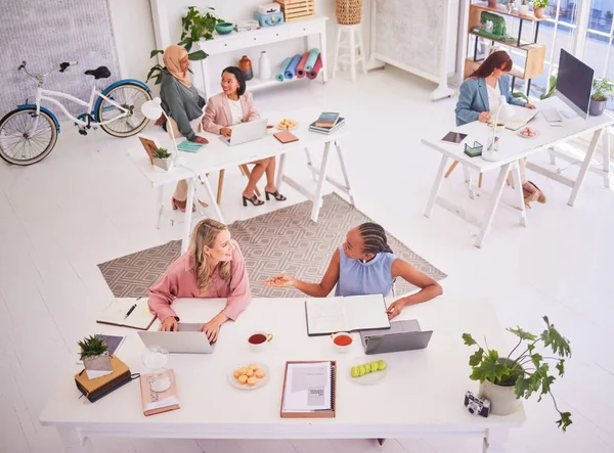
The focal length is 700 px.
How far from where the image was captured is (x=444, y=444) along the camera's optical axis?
346cm

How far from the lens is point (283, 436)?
8.95 ft

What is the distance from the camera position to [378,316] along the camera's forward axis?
10.4 ft

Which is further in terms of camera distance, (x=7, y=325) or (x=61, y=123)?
(x=61, y=123)

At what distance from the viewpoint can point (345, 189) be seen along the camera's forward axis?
18.5 feet

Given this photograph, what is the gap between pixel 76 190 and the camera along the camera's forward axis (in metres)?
6.04

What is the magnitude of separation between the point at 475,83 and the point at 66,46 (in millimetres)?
3967

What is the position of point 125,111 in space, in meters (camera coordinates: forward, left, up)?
(6.80, 1.76, 1.11)

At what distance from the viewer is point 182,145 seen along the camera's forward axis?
16.5 feet

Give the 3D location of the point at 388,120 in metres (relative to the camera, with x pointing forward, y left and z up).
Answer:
(7.08, -0.82, 1.07)

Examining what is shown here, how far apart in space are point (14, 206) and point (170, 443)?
124 inches

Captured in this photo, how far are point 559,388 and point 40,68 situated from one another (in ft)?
18.1

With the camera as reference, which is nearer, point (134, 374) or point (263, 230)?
point (134, 374)

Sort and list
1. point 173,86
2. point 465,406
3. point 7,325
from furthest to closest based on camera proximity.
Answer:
1. point 173,86
2. point 7,325
3. point 465,406

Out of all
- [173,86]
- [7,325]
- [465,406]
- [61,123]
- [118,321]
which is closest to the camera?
[465,406]

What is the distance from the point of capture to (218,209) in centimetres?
517

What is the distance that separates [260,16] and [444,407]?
562cm

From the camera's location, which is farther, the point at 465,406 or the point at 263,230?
the point at 263,230

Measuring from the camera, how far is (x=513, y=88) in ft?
23.5

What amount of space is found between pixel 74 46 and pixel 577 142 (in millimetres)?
4860

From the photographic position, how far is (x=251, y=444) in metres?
3.50

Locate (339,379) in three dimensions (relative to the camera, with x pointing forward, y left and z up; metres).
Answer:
(2.88, -0.13, -0.63)

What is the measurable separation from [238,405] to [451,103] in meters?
5.37
